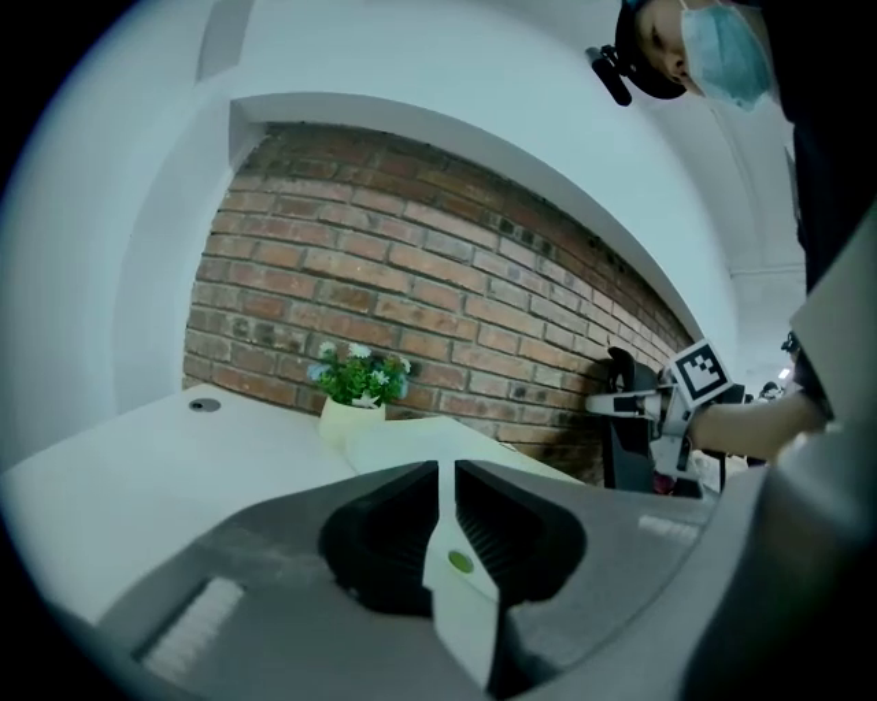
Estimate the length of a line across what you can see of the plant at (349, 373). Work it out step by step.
Physical size ≈ 18.9 cm
Opposite edges: (309, 368), (407, 382)
Apparent size = √((407 - 309)² + (382 - 368)²) = 99 px
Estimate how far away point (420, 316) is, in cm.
44.3
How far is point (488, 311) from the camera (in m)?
0.483
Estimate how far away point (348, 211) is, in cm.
38.0
